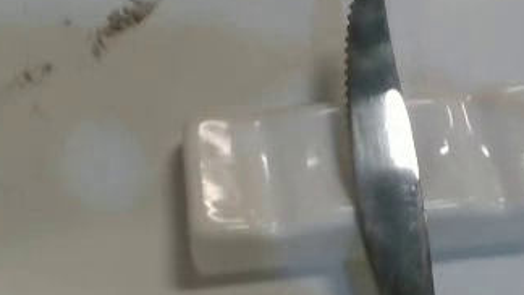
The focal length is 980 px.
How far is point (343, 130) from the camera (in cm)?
25.5
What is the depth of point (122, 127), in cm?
27.6
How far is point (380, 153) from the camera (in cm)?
24.6
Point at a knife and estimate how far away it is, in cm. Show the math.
Location: (390, 205)
Opposite edges: (373, 273), (431, 265)
Span in pixels = √((431 − 373)² + (273 − 265)²) = 59 px
Real span ≈ 1.4 cm
Depth = focal length × real span ÷ span in pixels = 980 × 1.4 ÷ 59 = 23.3 cm
